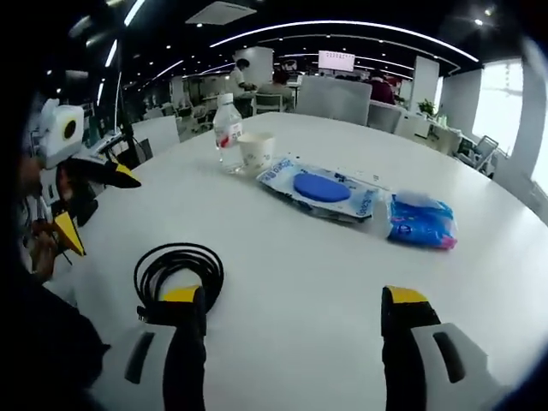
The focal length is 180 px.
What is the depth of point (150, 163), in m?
0.49
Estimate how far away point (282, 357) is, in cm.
13.3
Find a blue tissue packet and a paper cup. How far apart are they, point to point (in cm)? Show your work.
Blue tissue packet: pixel (354, 209), depth ≈ 27.8 cm
Paper cup: pixel (255, 145), depth ≈ 33.0 cm
Offset across the image ≈ 21.0 cm
Depth offset = 33.0 − 27.8 = 5.2 cm
Straight-line distance = √(offset across the image² + depth offset²) = √(21.0² + 5.2²) = 21.6 cm
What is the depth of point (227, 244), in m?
0.24
